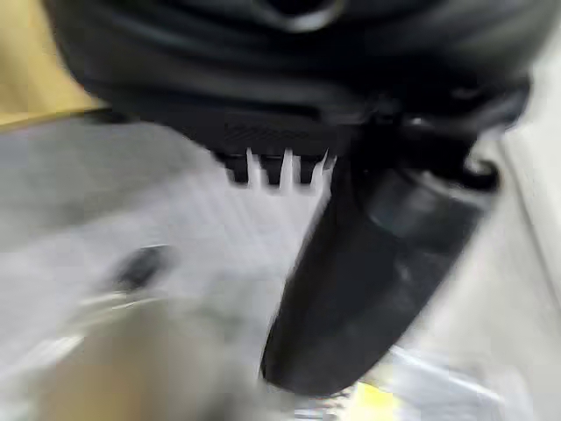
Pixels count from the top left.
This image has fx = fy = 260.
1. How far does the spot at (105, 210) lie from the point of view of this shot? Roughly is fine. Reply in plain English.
About 0.55 metres from the camera.
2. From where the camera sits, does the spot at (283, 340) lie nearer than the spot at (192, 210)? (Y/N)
Y
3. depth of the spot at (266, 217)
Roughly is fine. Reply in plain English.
The depth is 0.74 metres.
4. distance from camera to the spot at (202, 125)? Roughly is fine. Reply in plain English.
The spot at (202, 125) sits about 0.06 metres away.
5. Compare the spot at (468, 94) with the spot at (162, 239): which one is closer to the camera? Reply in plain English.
The spot at (468, 94) is nearer the lens.
